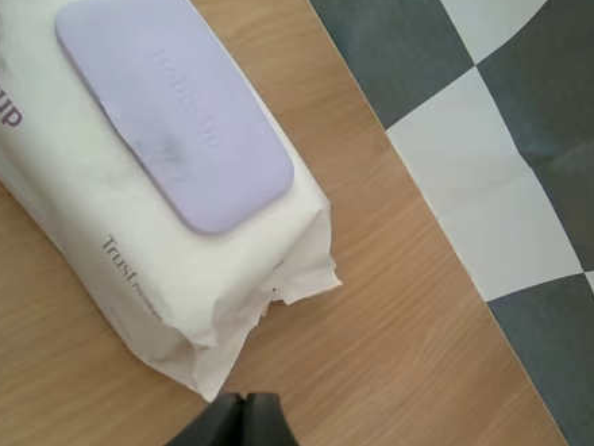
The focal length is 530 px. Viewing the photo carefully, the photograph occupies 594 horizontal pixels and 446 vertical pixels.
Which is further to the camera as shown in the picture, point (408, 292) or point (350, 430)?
point (408, 292)

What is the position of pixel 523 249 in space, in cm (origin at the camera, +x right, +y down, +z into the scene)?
(16.2, 1.9, 37.0)

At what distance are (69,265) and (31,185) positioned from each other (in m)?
0.054

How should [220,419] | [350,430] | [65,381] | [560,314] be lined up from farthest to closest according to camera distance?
[560,314] > [350,430] > [65,381] > [220,419]

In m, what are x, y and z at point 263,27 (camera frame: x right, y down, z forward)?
(-0.023, -0.139, 0.387)

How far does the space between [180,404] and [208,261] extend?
9.1cm

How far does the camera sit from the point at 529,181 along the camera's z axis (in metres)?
0.349

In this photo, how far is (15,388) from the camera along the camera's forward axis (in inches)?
9.04

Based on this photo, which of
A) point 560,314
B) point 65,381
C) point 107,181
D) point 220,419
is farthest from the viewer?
point 560,314

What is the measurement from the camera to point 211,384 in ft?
0.793

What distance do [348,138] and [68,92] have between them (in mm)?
220

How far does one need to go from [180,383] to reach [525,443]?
0.272m

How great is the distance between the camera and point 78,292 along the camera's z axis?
259 mm

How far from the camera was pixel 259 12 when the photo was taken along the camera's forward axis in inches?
15.36

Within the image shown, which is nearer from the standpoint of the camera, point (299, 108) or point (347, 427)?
point (347, 427)

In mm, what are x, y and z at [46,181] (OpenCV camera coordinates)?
(-100, -16, 213)

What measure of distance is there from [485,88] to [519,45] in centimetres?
3.6

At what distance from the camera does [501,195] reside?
14.52 inches

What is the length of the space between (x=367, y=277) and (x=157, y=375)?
0.157m

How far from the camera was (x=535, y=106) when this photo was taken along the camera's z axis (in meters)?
0.327

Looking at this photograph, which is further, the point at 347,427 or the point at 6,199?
the point at 347,427

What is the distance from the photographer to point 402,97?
399mm

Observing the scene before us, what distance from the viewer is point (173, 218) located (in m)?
0.219
